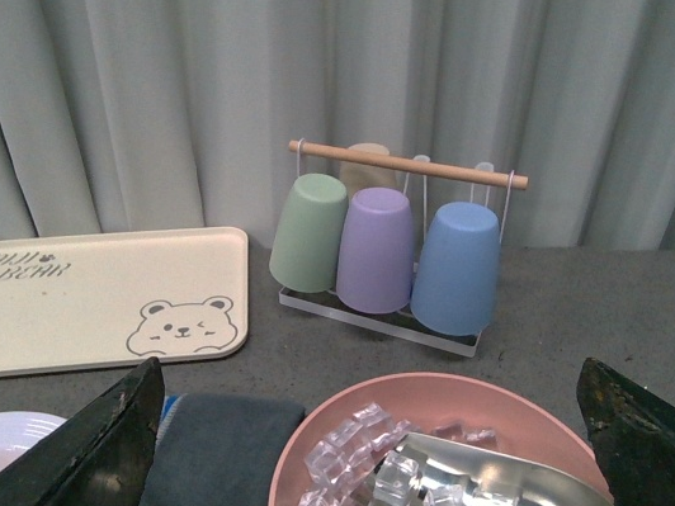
Query: Which would the camera see as farther away: the surface at 144,349 or the surface at 522,406?
Result: surface at 144,349
Query: In this picture, how far from the camera is the surface at 515,320? Answer in metres. Roughly is fine. Leave out the unit.
Result: 0.58
Query: Which of the surface at 67,350 and the surface at 277,294 is at the front, depth-wise?
Result: surface at 67,350
Query: Is the surface at 292,223 less than 0.2 metres out from the lens?
Result: nope
